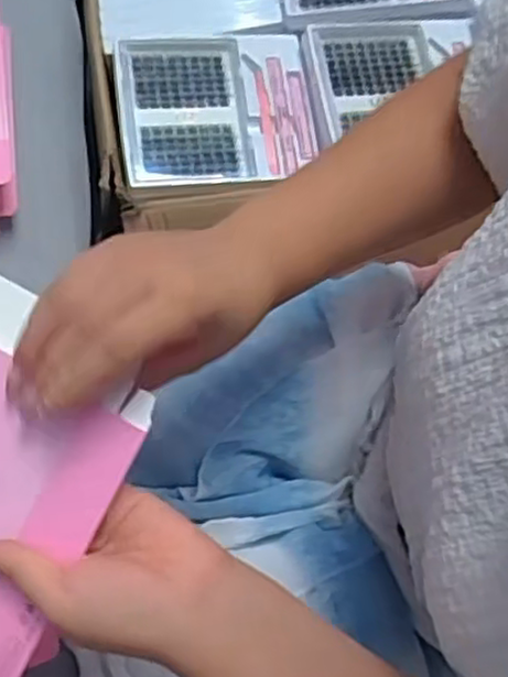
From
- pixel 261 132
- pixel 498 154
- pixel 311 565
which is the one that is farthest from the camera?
pixel 261 132

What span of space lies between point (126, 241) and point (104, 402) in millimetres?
78

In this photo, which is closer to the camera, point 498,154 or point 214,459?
point 498,154

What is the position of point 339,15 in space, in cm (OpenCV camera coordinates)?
(8.0, -30.0, 75.1)

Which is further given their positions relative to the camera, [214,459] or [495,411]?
[214,459]

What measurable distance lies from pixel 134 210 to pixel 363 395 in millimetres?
275

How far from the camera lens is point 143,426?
13.92 inches

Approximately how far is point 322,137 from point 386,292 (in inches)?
8.34

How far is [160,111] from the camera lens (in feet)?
2.39

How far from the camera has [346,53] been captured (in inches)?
29.43

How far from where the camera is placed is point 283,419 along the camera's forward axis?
53.4cm

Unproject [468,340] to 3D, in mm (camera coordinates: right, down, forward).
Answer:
(88, 1, 321)

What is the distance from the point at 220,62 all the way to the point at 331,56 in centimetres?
10.3

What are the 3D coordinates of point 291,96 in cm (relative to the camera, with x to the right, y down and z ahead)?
(3.5, -22.4, 74.3)

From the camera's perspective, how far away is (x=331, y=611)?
0.49 meters

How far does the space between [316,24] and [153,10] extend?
0.511 feet

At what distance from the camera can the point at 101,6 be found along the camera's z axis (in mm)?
776

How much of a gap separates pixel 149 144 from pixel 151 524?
438mm

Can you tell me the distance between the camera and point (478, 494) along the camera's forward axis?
30.7 cm

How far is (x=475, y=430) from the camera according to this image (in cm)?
30.7

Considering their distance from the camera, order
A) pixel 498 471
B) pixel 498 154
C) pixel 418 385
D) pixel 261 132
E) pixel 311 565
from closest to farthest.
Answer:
pixel 498 471 → pixel 418 385 → pixel 498 154 → pixel 311 565 → pixel 261 132

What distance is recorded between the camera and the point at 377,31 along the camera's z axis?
2.474 ft
